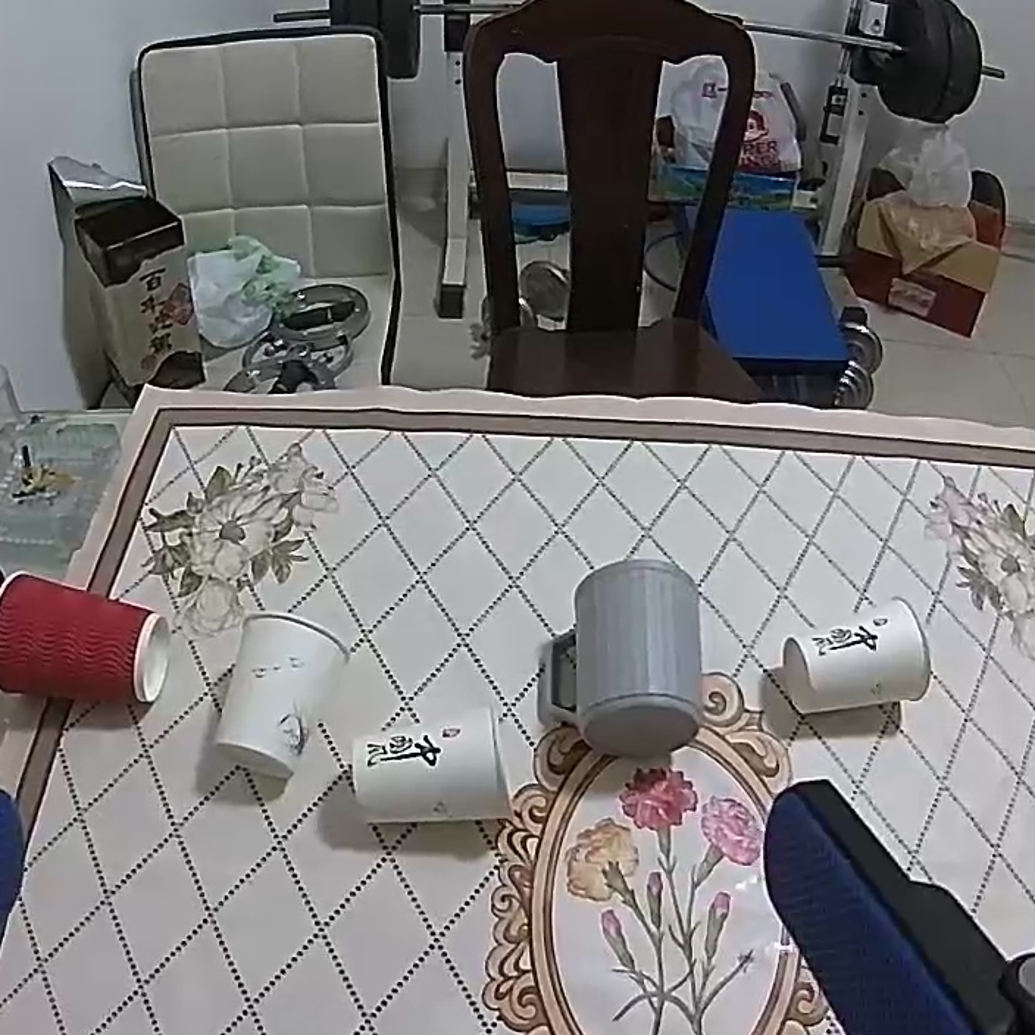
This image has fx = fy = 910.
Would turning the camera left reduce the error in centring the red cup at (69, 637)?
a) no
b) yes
b
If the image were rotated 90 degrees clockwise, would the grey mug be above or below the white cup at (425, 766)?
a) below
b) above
a
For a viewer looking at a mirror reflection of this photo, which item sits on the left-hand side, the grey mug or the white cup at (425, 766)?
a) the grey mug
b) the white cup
a
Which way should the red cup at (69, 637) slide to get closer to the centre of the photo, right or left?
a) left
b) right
b
